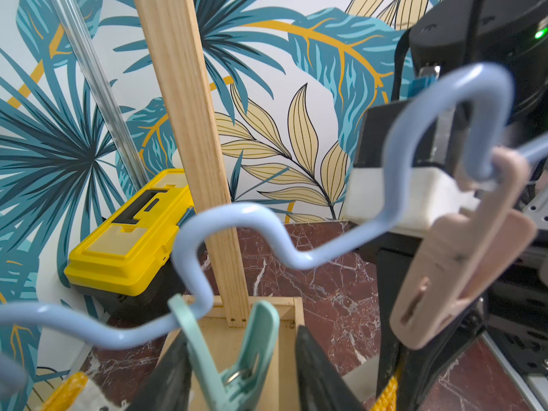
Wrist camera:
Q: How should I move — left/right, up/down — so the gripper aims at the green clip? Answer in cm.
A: Left by 0.0 cm; down by 1.0 cm.
